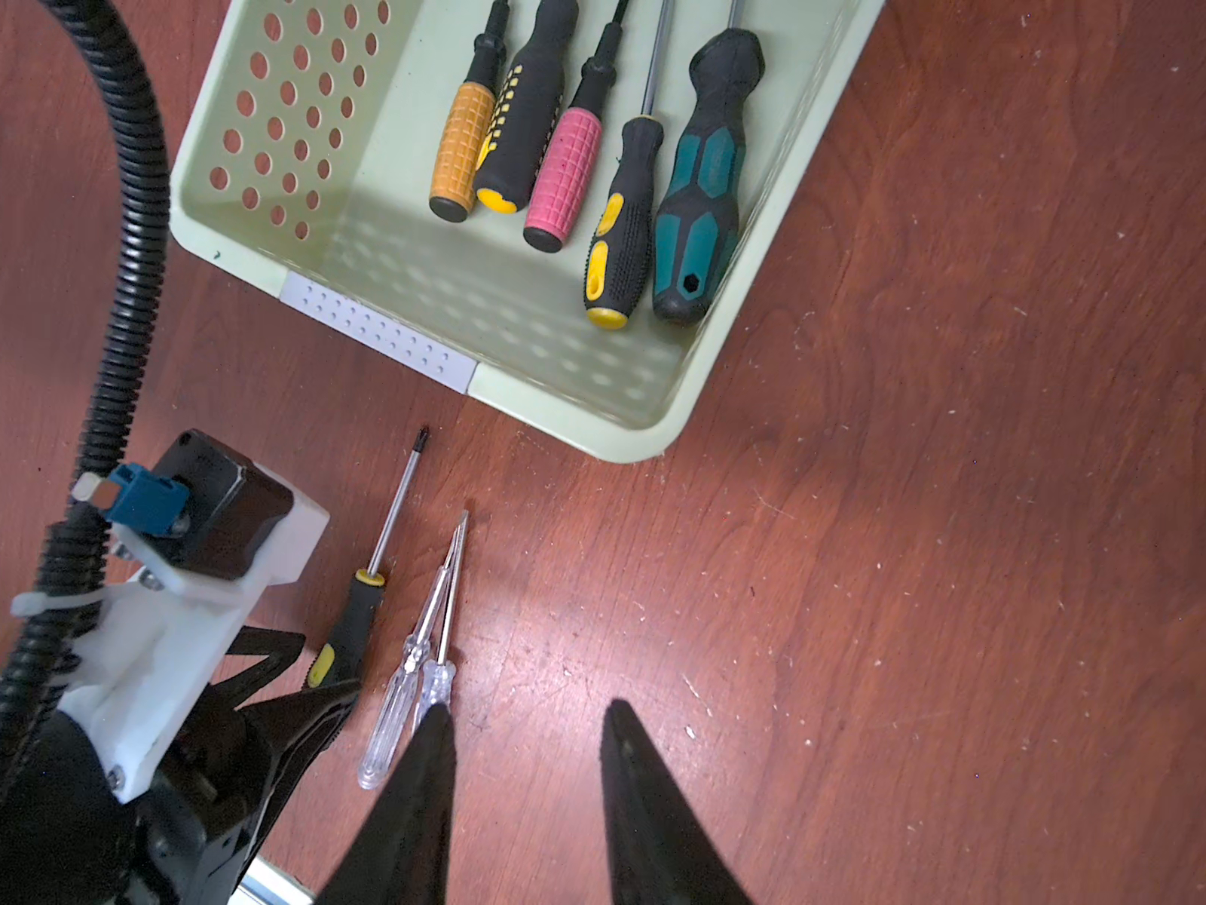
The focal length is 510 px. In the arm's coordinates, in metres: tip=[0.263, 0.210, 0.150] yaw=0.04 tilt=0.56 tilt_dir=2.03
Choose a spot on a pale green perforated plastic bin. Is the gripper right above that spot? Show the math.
Pale green perforated plastic bin: at (308, 148)
Where the gripper would land: (605, 574)
Error right in the image ≈ -0.133 m
Error up in the image ≈ 0.184 m
Image right, in the arm's axes = (cos(yaw), sin(yaw)) = (cos(0.04), sin(0.04)) = (0.999, 0.040)
Image up, in the arm's axes = (-sin(yaw), cos(yaw)) = (-0.040, 0.999)
Move = error right · image right + error up · image up = -0.133 · (0.999, 0.040) + 0.184 · (-0.040, 0.999) = (-0.140, 0.178) m
New position = tip + move = (0.263, 0.210) + (-0.140, 0.178) = (0.123, 0.388) m
Distance to move = √((-0.140)² + 0.178²) = 0.226 m
Lined up (within 0.02 m)? 0.226 ≥ 0.02, so no
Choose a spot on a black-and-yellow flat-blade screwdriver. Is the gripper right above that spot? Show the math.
Black-and-yellow flat-blade screwdriver: at (338, 661)
Where the gripper would land: (605, 574)
Error right in the image ≈ -0.127 m
Error up in the image ≈ -0.042 m
Image right, in the arm's axes = (cos(yaw), sin(yaw)) = (cos(0.04), sin(0.04)) = (0.999, 0.040)
Image up, in the arm's axes = (-sin(yaw), cos(yaw)) = (-0.040, 0.999)
Move = error right · image right + error up · image up = -0.127 · (0.999, 0.040) + (-0.042) · (-0.040, 0.999) = (-0.125, -0.047) m
New position = tip + move = (0.263, 0.210) + (-0.125, -0.047) = (0.138, 0.163) m
Distance to move = √((-0.125)² + (-0.047)²) = 0.134 m
Lined up (within 0.02 m)? 0.134 ≥ 0.02, so no
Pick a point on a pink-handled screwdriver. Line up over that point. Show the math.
Pink-handled screwdriver: at (564, 177)
Where the gripper would land: (605, 574)
Error right in the image ≈ -0.015 m
Error up in the image ≈ 0.163 m
Image right, in the arm's axes = (cos(yaw), sin(yaw)) = (cos(0.04), sin(0.04)) = (0.999, 0.040)
Image up, in the arm's axes = (-sin(yaw), cos(yaw)) = (-0.040, 0.999)
Move = error right · image right + error up · image up = -0.015 · (0.999, 0.040) + 0.163 · (-0.040, 0.999) = (-0.022, 0.162) m
New position = tip + move = (0.263, 0.210) + (-0.022, 0.162) = (0.241, 0.372) m
Distance to move = √((-0.022)² + 0.162²) = 0.163 m
Lined up before the move (within 0.02 m)? 0.163 ≥ 0.02, so no
